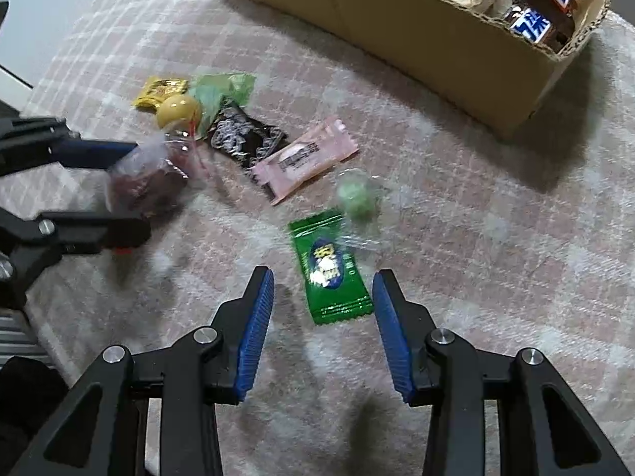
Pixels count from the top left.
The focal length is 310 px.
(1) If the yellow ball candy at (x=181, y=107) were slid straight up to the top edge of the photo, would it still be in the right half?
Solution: no
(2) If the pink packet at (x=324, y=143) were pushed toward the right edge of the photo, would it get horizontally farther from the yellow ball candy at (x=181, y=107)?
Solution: yes
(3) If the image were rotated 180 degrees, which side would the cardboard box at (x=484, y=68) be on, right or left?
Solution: left
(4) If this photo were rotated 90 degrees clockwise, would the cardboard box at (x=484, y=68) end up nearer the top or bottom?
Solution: bottom
